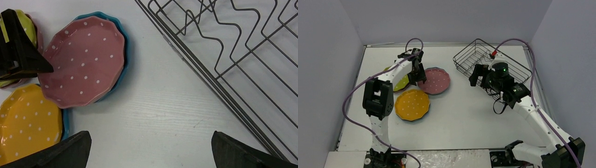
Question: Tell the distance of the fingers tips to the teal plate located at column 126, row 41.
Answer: 288 millimeters

